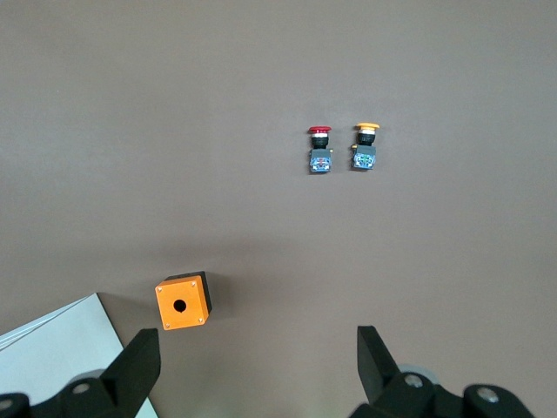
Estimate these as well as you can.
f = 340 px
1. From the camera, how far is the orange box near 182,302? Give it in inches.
It's about 22.6 inches away.
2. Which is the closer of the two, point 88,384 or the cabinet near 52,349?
Closer: point 88,384
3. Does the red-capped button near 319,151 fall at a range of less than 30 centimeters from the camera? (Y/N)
N
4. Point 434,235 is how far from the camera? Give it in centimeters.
Approximately 61.3 centimeters.
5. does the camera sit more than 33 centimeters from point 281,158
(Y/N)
Y
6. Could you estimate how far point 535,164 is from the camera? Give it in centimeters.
Around 59.8 centimeters.
